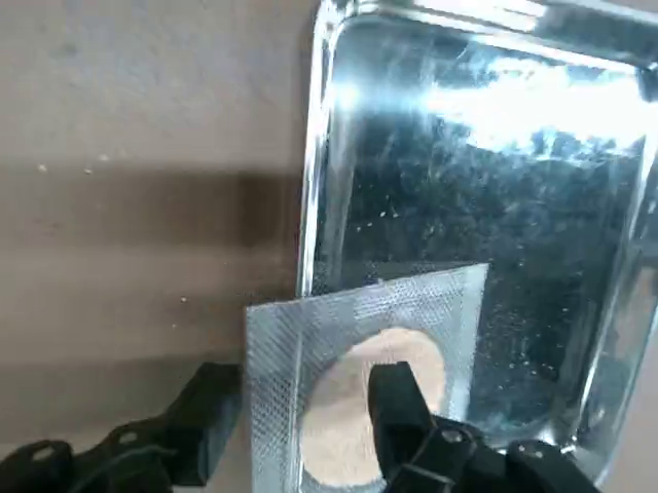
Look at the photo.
Input: Say the depth of the surface at (129, 340).
Output: about 16.1 centimetres
Input: What's the depth of the surface at (457, 161) in this frame?
Output: about 18.2 centimetres
Input: How far away from the viewer does the surface at (478, 81) sit?
Output: about 17.5 centimetres
